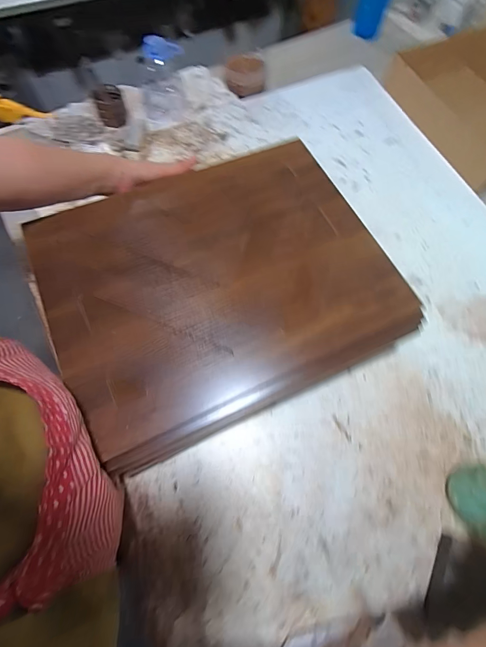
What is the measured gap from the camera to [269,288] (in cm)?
40.4

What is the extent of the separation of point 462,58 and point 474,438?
83.5cm

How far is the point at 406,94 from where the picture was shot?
727 millimetres

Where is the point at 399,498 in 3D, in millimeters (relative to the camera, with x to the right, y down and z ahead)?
(220, 245, 442)

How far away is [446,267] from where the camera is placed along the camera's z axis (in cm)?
57.7

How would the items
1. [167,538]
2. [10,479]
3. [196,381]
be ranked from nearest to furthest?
1. [10,479]
2. [196,381]
3. [167,538]

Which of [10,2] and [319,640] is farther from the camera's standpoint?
[10,2]

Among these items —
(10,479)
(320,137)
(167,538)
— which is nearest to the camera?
(10,479)

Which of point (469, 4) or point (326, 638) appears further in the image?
point (469, 4)

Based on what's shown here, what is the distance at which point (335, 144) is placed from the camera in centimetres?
69.4

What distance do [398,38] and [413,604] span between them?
1.315 m

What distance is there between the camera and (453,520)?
42.5cm

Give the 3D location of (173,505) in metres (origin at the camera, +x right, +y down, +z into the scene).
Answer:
(-0.093, 0.244, 0.424)

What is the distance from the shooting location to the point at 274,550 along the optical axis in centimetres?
40.8

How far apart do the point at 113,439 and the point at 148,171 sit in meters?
0.358

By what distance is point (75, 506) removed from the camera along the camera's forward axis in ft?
0.802

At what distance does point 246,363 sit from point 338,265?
178 mm

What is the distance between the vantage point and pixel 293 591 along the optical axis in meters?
0.398

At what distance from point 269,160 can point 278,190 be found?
6.1 centimetres

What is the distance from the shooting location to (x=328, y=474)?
0.443 m

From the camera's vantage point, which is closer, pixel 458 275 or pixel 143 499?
pixel 143 499

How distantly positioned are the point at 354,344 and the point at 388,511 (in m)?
0.246

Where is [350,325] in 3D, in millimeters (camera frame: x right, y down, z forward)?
(132, 2, 389)
